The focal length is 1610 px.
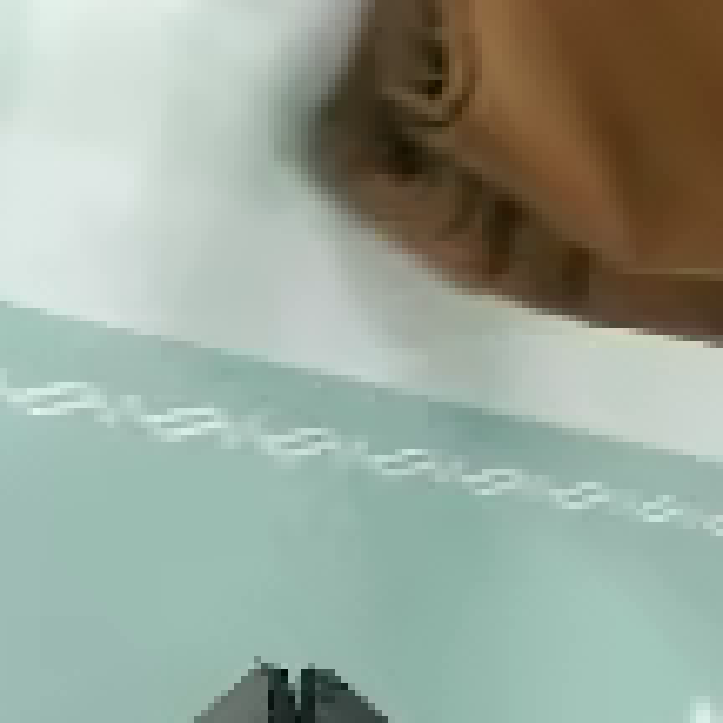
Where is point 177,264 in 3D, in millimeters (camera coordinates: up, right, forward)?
(23, -43, 382)

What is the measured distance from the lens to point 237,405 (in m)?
0.389

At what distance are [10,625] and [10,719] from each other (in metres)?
0.020

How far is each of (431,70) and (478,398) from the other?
9.2cm

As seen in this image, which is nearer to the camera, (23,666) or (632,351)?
(23,666)

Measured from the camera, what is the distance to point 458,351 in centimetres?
43.8

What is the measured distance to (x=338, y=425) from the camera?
1.342 feet

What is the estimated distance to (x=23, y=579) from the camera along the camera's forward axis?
347 mm

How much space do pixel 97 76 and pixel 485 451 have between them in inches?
5.81

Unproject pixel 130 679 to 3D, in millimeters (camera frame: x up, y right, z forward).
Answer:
(-73, -53, 363)

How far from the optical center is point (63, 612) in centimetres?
35.3

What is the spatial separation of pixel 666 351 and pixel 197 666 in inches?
7.54

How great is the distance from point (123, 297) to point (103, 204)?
2.2 cm

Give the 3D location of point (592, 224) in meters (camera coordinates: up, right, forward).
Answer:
(0.032, 0.054, 0.385)

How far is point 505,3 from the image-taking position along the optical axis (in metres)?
0.383

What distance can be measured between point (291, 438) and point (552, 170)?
90 millimetres

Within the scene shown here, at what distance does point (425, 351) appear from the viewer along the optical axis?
0.431 metres

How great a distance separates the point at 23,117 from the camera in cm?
35.9

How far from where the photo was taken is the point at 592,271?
44.0 cm
